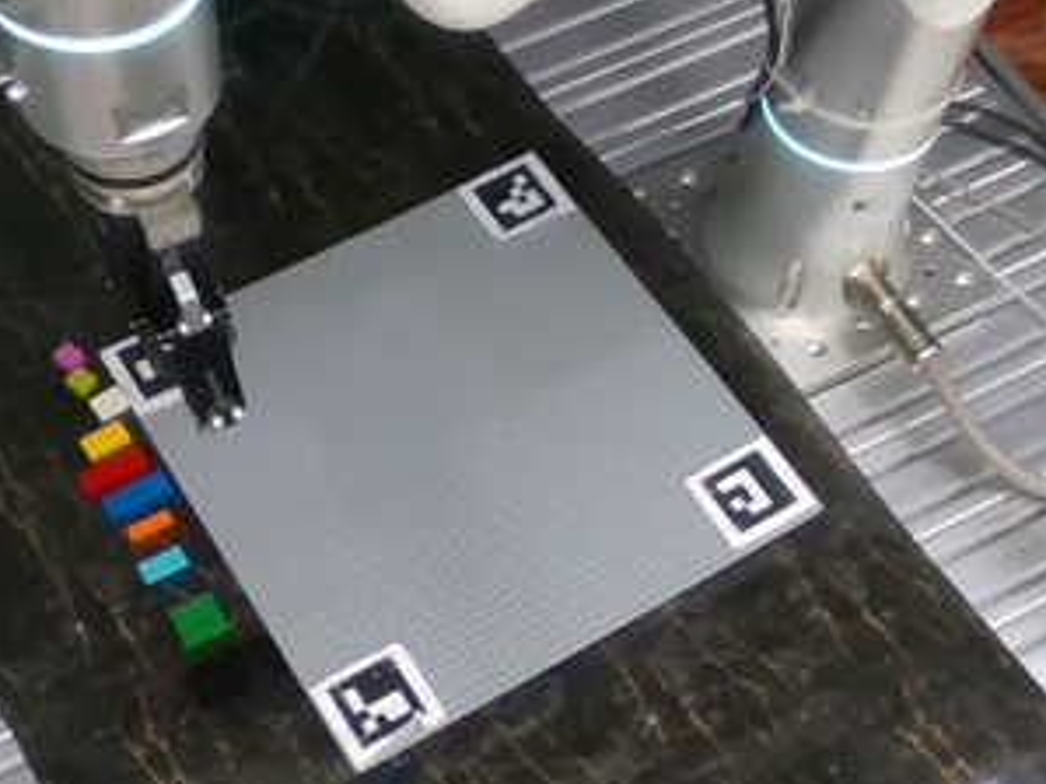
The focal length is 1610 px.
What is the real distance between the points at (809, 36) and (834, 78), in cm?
3.0
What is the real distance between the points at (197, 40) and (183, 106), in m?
0.032
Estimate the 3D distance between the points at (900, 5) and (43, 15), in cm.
53.3
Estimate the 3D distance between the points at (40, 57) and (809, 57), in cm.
53.3
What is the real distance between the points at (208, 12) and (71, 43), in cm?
6.6
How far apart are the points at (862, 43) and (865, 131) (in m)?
0.073
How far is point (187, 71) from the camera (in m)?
0.720
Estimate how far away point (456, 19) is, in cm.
65.1
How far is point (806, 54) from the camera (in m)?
1.027
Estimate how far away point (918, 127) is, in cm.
105.7
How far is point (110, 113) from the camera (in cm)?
71.6
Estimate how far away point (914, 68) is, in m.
1.000
